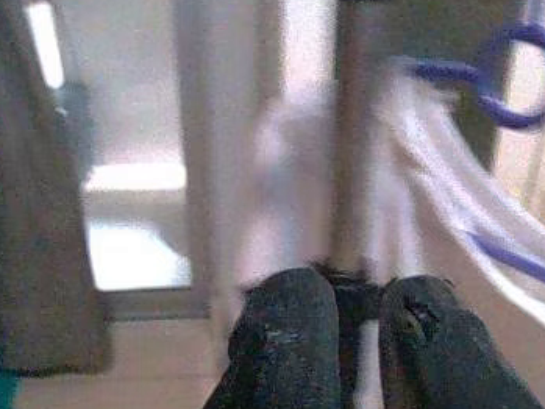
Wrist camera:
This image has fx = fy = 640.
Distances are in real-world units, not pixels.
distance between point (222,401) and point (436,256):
0.235 m
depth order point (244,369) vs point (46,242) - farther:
Point (46,242)
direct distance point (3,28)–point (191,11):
0.312 m
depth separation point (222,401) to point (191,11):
1.056 m
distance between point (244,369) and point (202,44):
1.090 m
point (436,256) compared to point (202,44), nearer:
Point (436,256)
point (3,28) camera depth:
0.952 m
